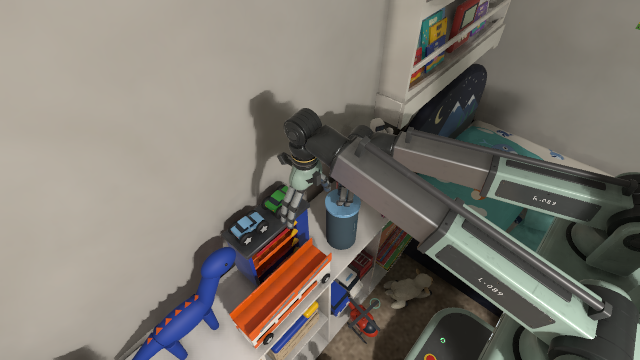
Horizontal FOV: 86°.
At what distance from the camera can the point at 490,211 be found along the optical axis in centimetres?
158.3

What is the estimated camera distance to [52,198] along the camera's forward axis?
0.640 meters

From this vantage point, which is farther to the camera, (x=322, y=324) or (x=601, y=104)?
(x=601, y=104)

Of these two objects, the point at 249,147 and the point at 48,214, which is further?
the point at 249,147

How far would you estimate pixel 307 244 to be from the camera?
1.121 m

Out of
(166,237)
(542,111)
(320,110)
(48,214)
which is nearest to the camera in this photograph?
(48,214)

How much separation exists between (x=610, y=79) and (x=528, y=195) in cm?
146.7

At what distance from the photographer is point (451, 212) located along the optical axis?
58.6cm

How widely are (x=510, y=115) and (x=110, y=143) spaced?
222.0cm

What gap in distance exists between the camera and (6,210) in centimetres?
59.2

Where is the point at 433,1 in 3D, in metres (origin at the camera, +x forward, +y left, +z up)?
(1.127, -0.375, 0.590)

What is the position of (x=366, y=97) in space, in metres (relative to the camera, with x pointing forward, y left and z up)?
(1.364, -0.186, 0.330)

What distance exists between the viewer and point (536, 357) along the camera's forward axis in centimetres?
60.5

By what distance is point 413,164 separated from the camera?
872 millimetres

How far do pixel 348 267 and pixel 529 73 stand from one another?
1.539 m

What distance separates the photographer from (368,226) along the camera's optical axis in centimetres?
131.7

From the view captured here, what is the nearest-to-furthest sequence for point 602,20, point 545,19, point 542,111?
point 602,20 < point 545,19 < point 542,111

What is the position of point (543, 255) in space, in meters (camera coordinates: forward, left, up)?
(0.808, -0.529, -0.179)

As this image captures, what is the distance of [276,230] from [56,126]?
61.5 cm

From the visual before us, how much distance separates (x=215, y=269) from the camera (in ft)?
3.020

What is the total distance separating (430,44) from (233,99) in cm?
97.9

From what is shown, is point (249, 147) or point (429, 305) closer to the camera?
point (249, 147)

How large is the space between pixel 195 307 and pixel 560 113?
6.976 ft
